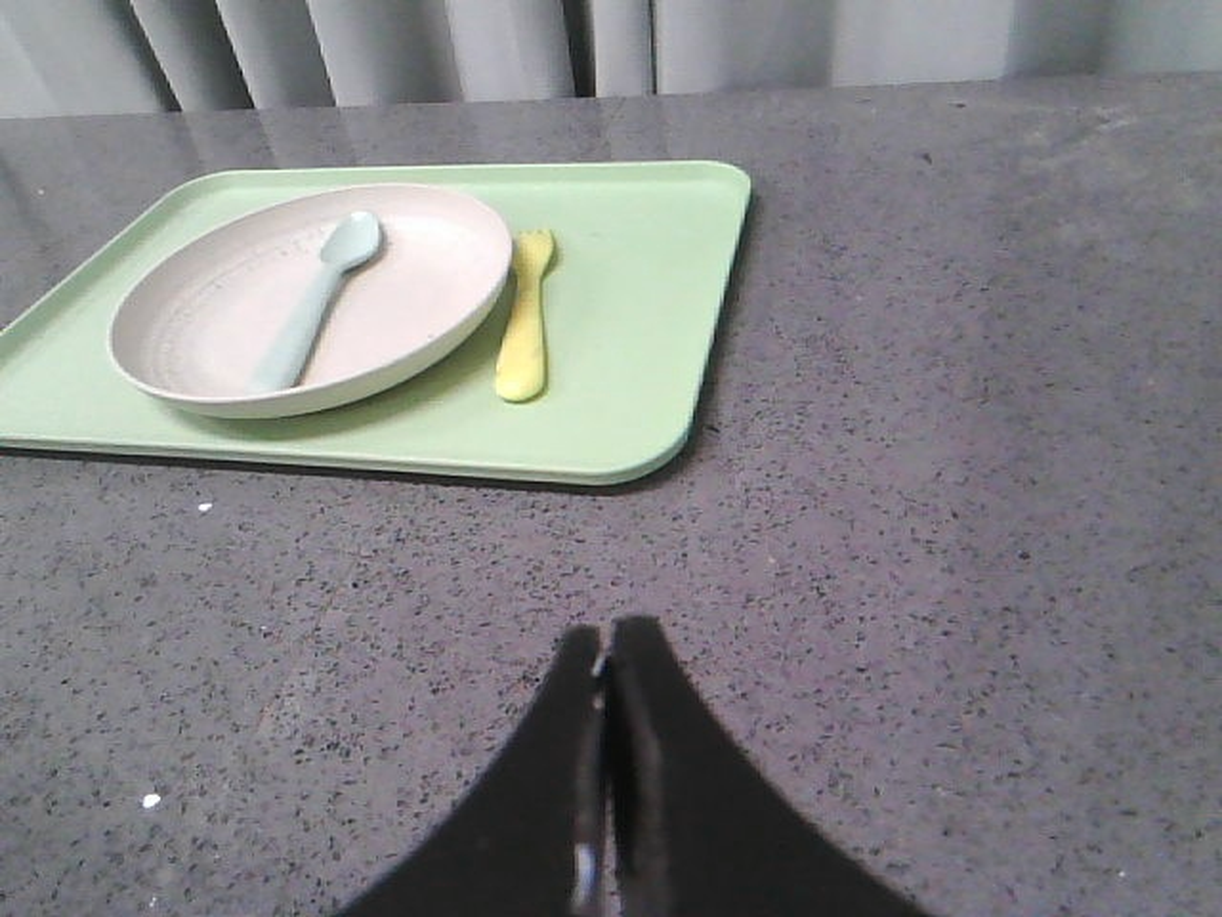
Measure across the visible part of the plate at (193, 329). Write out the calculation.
True size ≈ 19.1 cm
Edges: (114, 360), (510, 247)
Size in the image = √((510 - 114)² + (360 - 247)²) = 412 px
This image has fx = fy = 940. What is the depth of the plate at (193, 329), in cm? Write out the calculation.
Depth = focal length × true size / size in the image = 940 × 19.1 / 412 = 43.6 cm
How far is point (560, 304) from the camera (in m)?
0.468
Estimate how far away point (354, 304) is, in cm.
48.3
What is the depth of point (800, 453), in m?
0.366
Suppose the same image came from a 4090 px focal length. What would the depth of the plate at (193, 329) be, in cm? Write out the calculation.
Depth = focal length × true size / size in the image = 4090 × 19.1 / 412 = 189.6 cm
